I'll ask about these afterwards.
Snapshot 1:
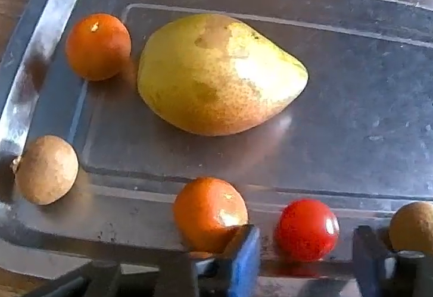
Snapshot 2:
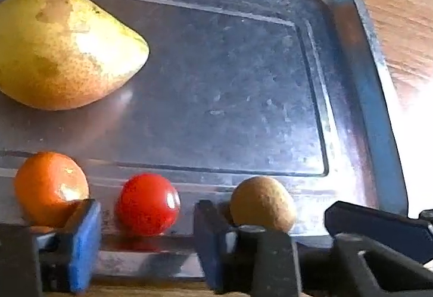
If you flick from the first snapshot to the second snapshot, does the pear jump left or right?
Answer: left
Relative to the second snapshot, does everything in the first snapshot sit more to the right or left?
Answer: right
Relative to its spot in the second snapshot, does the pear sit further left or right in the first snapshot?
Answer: right
